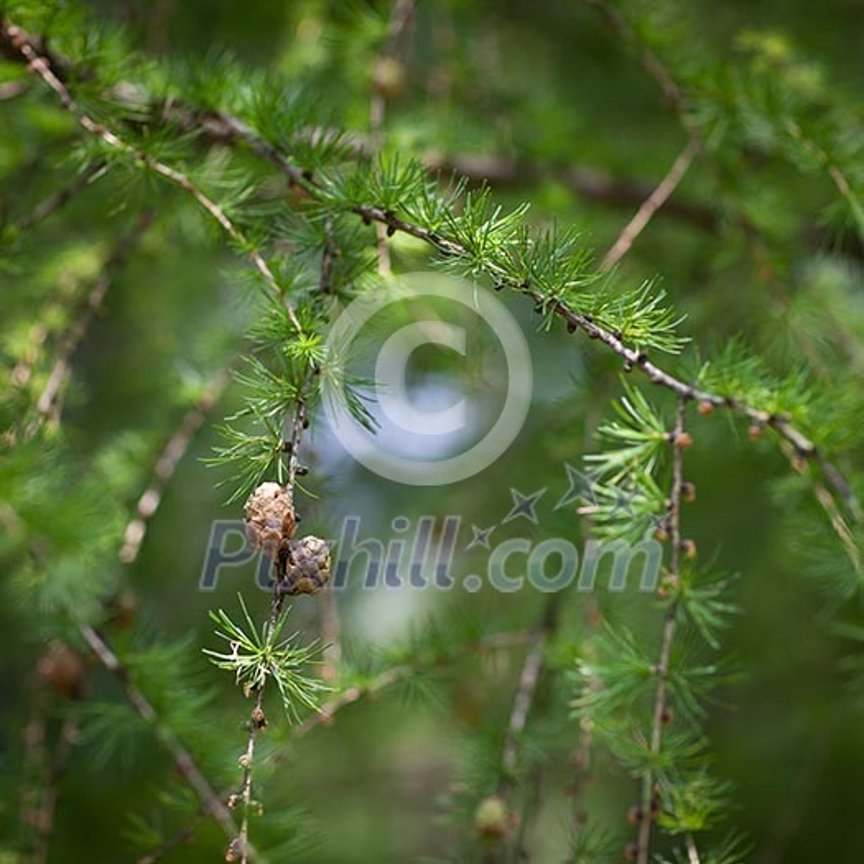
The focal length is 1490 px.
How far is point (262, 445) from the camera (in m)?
0.530
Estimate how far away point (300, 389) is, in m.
0.535
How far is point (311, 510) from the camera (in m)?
0.736
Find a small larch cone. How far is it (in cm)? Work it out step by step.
Position in the image: (269, 519)
Edges: (269, 555), (270, 483)
Size in pixels = sqrt((270 - 269)^2 + (555 - 483)^2) = 72 px
Actual size: about 2.5 cm
Distance = focal length * actual size / size in pixels = 1490 * 2.5 / 72 = 51.7 cm
